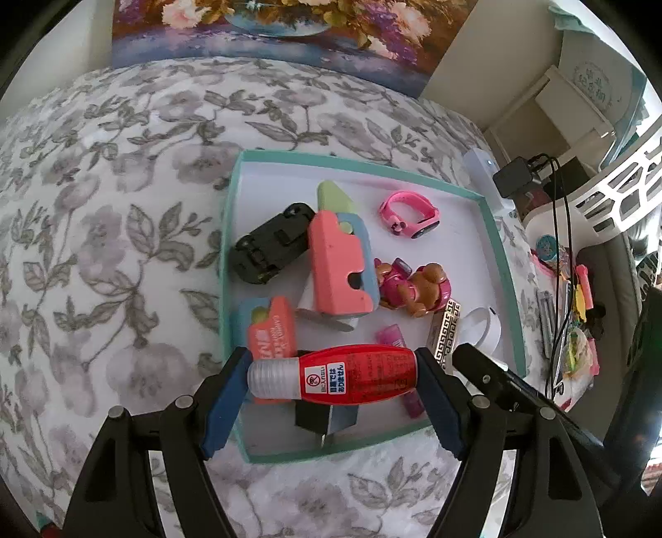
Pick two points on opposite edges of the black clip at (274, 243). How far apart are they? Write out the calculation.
Physical size ≈ 3.5 cm
Edge pixels: (260, 225), (290, 264)
Apparent size = √((290 - 260)² + (264 - 225)²) = 49 px
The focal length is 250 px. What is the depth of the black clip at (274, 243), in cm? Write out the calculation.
Distance from the camera = focal length · physical size / apparent size = 250 · 3.5 / 49 = 17.9 cm
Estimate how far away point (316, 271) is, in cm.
15.4
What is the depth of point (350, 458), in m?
0.165
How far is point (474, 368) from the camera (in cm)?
13.2
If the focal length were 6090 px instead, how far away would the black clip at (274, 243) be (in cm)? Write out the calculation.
Distance from the camera = focal length · physical size / apparent size = 6090 · 3.5 / 49 = 435.0 cm
